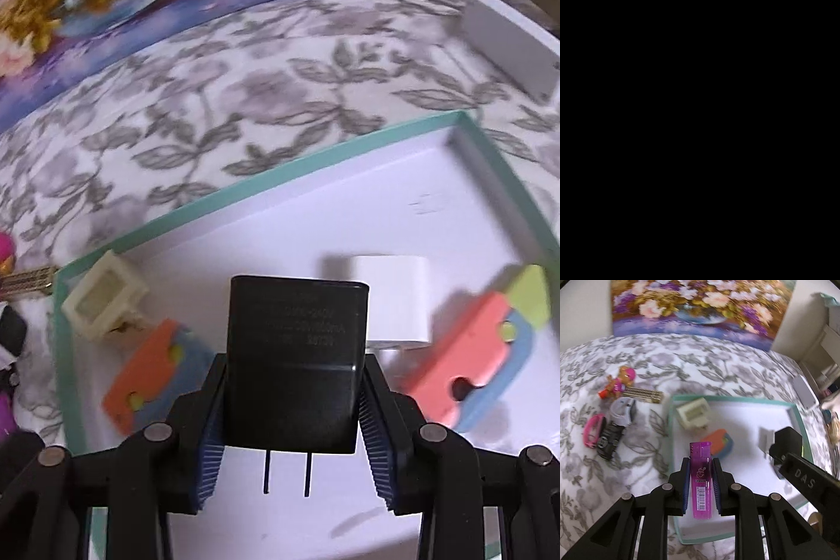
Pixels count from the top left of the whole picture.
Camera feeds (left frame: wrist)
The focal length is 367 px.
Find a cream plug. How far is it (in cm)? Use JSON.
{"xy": [103, 303], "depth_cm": 19.9}
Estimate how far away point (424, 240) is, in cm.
19.9
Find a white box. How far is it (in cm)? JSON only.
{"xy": [523, 50], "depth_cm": 20.7}
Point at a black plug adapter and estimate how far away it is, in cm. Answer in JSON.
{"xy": [293, 360], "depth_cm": 9.8}
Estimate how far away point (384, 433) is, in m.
0.079
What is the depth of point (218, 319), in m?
0.207
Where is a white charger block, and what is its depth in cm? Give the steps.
Location: (394, 301)
Edges: (388, 255), (390, 348)
Size in pixels = √((390 - 388)² + (348 - 255)²) = 93 px
True size ≈ 4.4 cm
Depth = focal length · true size / size in pixels = 367 · 4.4 / 93 = 17.4 cm
